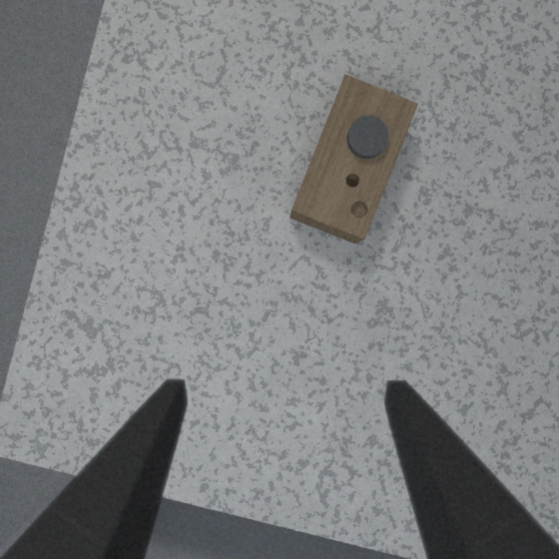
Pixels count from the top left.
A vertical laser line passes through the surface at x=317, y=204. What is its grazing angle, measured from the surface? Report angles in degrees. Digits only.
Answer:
90
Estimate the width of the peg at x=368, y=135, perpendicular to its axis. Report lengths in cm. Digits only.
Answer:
3
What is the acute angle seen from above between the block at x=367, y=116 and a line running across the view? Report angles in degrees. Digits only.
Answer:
69
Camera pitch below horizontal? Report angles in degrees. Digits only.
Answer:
89
